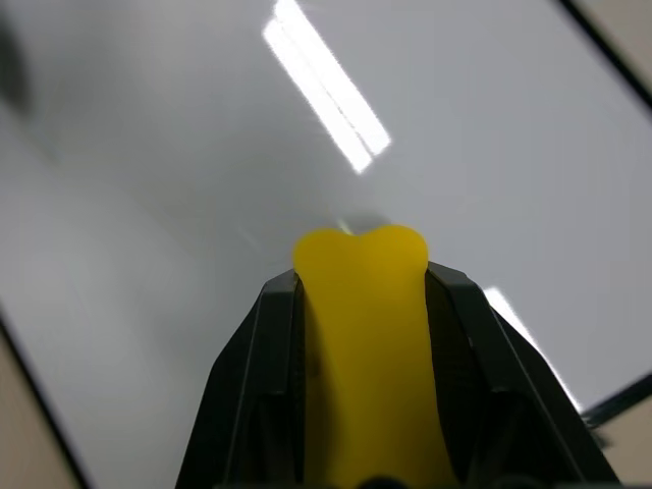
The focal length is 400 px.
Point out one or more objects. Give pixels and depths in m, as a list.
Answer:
- eraser (364,305): 0.086 m

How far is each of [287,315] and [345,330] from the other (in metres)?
0.016

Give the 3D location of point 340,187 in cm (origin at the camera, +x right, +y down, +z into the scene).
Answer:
(0.6, -1.7, 11.9)

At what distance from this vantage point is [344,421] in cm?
8.0

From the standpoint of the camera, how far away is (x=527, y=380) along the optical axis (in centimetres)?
6.1

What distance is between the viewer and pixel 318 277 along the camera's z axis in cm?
9.0

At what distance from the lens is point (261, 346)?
6.8 cm

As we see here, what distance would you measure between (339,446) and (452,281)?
4.0cm

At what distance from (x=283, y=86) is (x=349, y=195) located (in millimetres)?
39

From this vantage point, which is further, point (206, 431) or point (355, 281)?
point (355, 281)

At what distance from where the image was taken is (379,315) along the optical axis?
85 millimetres

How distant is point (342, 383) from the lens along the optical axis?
82 millimetres

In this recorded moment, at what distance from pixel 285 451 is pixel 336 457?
0.064 feet

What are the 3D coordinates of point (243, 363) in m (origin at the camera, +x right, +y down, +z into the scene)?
(-0.013, 0.020, 0.066)

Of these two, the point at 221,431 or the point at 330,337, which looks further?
the point at 330,337

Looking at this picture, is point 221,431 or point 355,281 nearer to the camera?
point 221,431

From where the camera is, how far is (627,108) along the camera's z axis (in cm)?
10.9

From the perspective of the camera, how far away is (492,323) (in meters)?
0.070
